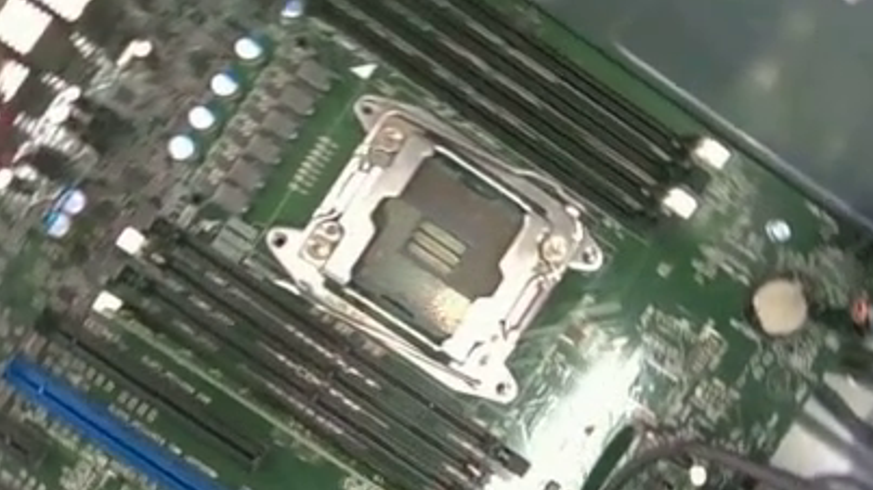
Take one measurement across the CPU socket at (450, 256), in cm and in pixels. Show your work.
Physical size ~ 8.4 cm
Opposite edges: (333, 183), (538, 310)
Apparent size = sqrt((538 - 333)**2 + (310 - 183)**2) = 241 px
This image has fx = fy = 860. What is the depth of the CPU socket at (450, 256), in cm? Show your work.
Distance = focal length * physical size / apparent size = 860 * 8.4 / 241 = 30.0 cm
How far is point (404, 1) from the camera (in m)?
0.300
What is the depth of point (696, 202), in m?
0.289
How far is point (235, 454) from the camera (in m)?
0.294
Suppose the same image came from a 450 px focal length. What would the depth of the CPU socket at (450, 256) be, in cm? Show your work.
Distance = focal length * physical size / apparent size = 450 * 8.4 / 241 = 15.7 cm
